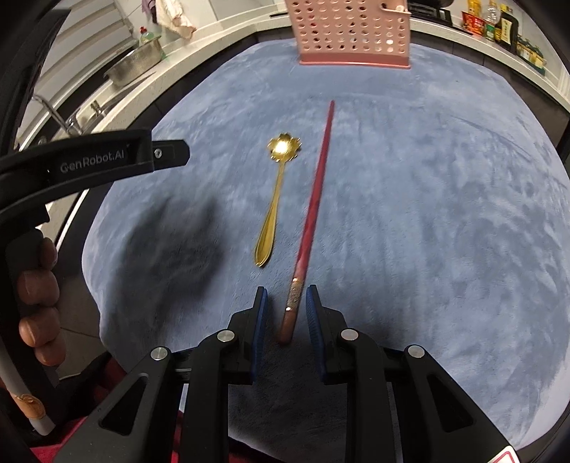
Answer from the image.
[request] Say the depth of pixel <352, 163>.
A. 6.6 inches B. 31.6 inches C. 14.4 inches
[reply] A.
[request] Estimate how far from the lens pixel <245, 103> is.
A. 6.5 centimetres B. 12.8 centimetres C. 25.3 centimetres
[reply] C.
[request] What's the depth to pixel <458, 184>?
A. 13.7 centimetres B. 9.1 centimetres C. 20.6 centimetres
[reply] A.
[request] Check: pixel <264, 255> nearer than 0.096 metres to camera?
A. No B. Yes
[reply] A.
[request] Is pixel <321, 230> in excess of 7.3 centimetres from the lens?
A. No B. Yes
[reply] B.
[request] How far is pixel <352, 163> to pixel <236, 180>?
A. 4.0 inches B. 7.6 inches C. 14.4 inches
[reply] A.
